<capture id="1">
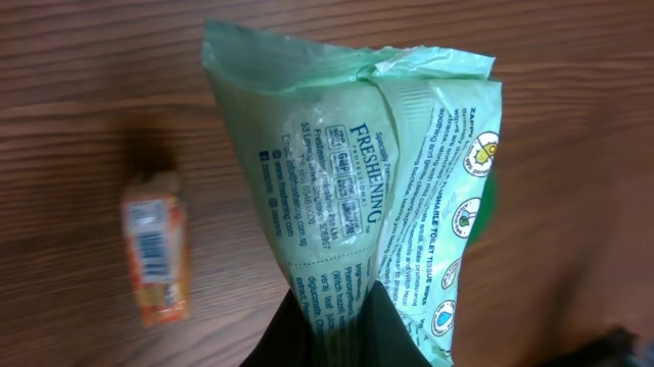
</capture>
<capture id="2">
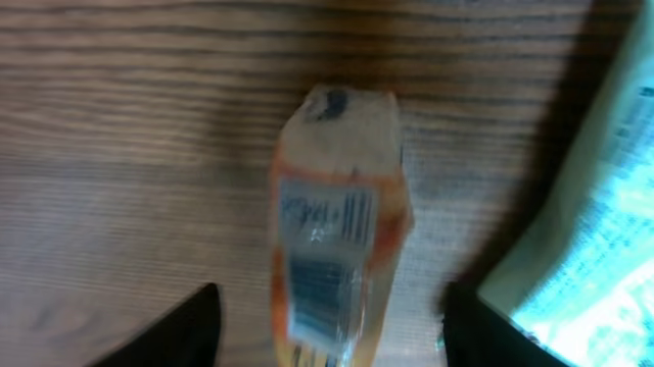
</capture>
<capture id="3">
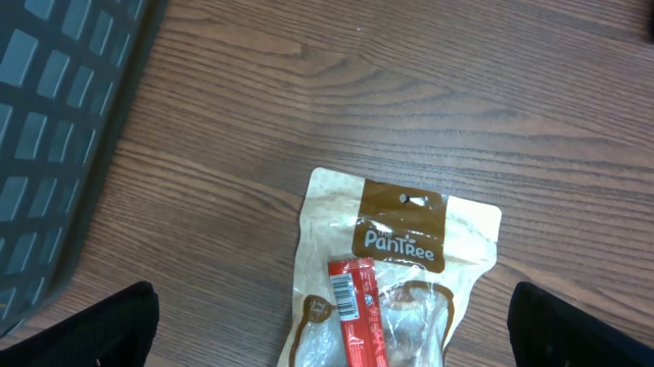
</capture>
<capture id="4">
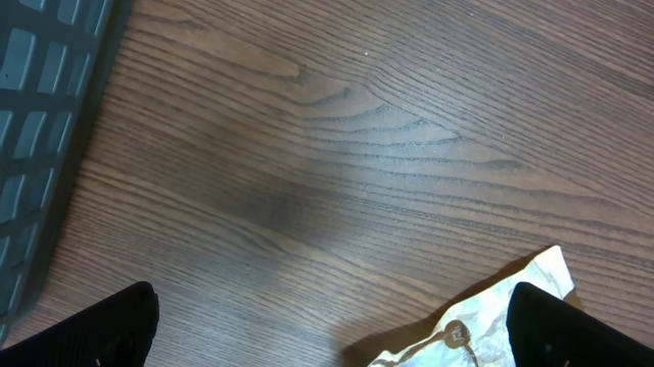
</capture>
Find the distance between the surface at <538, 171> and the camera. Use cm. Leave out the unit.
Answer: 26.0
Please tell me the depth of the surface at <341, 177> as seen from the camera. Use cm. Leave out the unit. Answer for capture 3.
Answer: 27.3
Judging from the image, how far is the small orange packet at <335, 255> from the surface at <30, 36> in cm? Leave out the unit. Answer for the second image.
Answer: 12.3
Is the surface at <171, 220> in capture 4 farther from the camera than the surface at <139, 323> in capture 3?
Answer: Yes.
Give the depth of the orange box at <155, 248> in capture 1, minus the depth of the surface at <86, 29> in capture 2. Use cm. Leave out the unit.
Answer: 6.5
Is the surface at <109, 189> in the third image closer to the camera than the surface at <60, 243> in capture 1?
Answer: No.
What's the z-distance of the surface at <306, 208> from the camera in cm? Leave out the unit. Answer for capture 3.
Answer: 26.4
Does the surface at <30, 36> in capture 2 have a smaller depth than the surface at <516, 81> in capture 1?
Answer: Yes.
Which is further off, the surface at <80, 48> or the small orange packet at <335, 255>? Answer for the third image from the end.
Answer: surface at <80, 48>
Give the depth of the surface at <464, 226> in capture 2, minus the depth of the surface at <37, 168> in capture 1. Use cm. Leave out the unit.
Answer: -6.8
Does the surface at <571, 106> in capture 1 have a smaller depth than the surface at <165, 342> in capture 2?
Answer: No.
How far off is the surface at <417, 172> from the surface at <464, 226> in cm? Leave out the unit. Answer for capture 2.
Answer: 2.8
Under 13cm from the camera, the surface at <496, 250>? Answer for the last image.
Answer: No.
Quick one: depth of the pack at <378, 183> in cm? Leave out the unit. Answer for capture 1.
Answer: 6.8
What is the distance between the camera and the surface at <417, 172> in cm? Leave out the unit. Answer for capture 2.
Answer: 11.0
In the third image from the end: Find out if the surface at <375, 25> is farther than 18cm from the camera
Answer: No.
